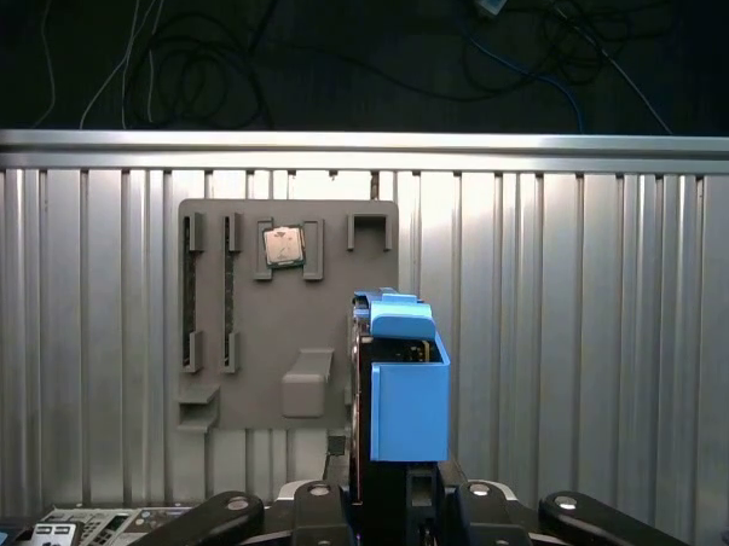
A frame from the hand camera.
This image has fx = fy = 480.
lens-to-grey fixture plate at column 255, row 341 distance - 0.454 m
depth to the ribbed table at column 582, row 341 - 0.466 m
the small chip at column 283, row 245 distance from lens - 0.440 m
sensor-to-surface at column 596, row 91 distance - 1.290 m
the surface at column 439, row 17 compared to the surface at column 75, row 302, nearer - the surface at column 75, row 302
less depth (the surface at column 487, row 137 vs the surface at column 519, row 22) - the surface at column 487, row 137
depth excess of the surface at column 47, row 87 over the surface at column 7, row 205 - 0.837 m
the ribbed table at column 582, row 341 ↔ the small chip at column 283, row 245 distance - 0.303 m
